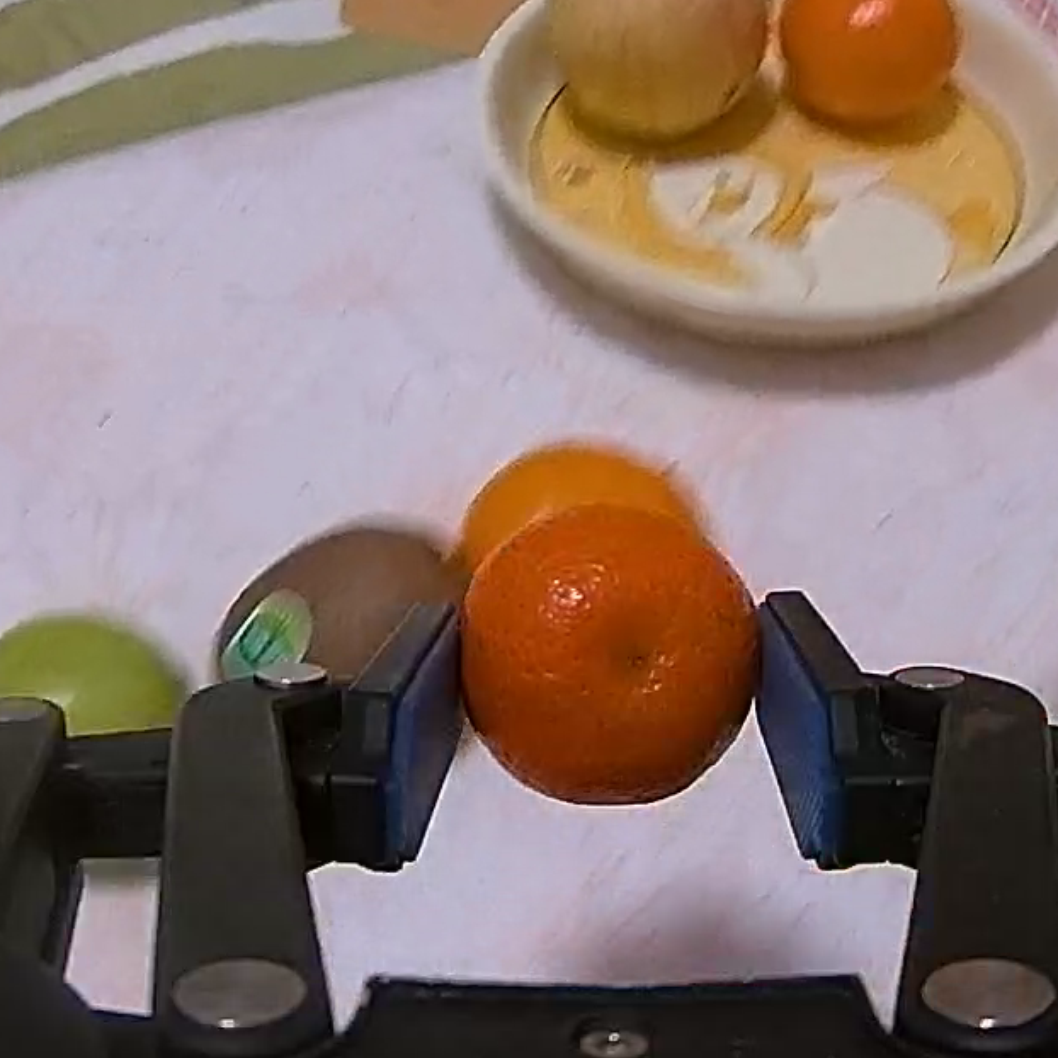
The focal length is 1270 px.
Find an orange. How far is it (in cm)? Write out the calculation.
Pixel: (870, 38)
Endpoints: (779, 41), (960, 41)
Size in pixels = 960 − 779 = 181 px
Real size ≈ 6.1 cm
Depth = focal length × real size / size in pixels = 1270 × 6.1 / 181 = 42.8 cm
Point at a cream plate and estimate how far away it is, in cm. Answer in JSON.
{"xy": [1053, 199], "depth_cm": 37.4}
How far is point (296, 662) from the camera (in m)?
0.25
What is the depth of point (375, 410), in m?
0.35
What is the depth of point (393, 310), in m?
0.37
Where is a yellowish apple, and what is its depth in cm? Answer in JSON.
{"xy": [657, 29], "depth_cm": 37.9}
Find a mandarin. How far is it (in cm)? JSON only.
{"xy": [611, 642], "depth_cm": 13.3}
